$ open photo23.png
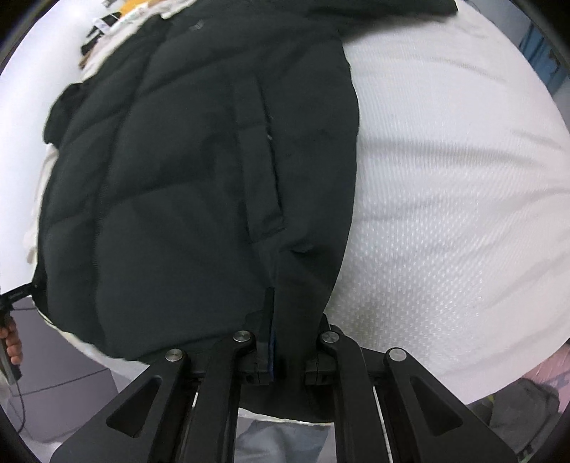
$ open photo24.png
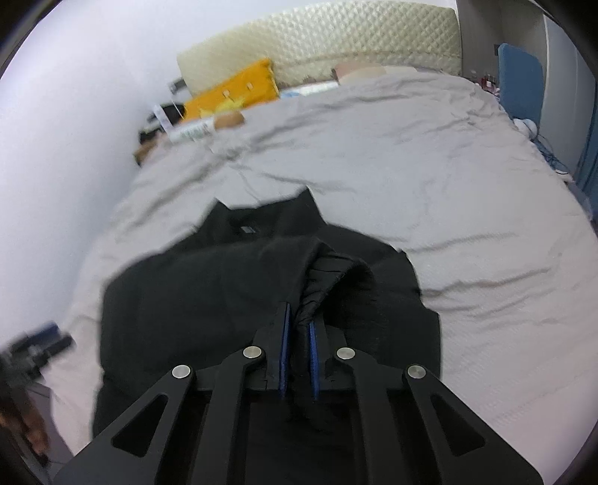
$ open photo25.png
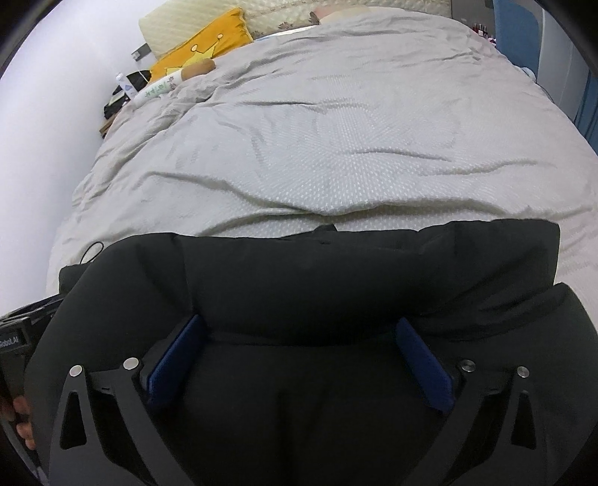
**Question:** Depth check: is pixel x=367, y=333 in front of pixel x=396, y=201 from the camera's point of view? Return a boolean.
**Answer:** True

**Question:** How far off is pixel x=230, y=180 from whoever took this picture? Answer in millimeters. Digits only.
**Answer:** 288

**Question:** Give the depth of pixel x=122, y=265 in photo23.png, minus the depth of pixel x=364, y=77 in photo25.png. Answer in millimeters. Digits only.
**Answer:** -207

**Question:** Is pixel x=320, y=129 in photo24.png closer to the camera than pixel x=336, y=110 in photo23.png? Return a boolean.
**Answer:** False

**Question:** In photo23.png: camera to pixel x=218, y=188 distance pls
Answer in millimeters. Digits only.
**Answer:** 140

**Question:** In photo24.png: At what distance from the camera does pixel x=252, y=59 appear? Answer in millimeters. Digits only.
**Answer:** 1026

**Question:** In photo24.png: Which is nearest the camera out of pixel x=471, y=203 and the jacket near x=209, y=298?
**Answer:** jacket near x=209, y=298

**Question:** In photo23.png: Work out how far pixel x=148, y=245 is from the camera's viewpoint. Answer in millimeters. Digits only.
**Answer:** 145

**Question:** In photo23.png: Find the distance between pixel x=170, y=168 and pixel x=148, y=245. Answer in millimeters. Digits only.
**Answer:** 60

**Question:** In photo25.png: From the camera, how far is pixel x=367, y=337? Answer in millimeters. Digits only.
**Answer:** 120

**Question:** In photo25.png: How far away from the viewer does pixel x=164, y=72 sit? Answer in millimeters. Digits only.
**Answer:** 794

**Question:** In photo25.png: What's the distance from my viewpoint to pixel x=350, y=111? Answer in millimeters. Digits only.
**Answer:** 307

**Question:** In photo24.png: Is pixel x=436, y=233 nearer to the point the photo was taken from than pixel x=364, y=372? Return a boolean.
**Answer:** False

